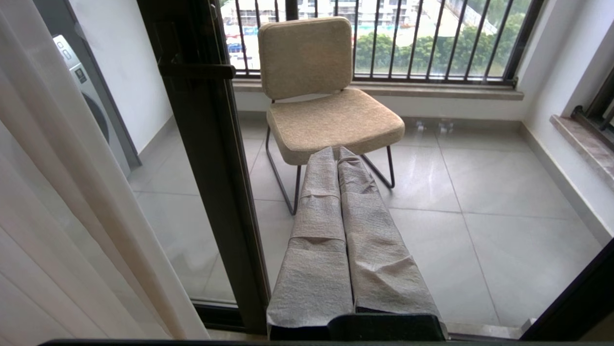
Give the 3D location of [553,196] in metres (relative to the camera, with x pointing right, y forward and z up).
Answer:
(1.307, 1.669, -0.124)

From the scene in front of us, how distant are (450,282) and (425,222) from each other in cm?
33.4

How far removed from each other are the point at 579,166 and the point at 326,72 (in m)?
1.39

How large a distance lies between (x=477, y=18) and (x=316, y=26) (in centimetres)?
103.4

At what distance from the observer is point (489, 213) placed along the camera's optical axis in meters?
1.62

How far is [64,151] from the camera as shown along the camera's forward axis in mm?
423

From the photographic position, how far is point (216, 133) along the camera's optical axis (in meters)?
0.60

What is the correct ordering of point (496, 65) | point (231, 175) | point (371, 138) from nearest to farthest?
point (231, 175) → point (371, 138) → point (496, 65)

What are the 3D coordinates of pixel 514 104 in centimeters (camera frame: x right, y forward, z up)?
(134.3, 205.7, 44.1)

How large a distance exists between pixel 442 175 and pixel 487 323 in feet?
2.76

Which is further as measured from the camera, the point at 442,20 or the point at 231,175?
the point at 442,20

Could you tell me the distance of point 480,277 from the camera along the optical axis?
1.37 meters

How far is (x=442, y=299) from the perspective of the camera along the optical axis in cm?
129.7

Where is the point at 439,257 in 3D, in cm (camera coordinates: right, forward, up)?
(60.8, 144.8, -39.0)

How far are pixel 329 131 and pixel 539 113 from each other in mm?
1400

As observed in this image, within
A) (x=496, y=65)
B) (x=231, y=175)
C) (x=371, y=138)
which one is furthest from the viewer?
(x=496, y=65)

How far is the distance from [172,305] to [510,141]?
6.945ft

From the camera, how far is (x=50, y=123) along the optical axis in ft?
1.32

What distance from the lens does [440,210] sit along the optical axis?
5.427 ft

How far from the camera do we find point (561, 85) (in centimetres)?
178.2

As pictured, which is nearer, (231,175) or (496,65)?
(231,175)

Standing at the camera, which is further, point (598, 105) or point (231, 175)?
point (598, 105)

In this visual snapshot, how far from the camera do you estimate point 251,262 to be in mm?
840
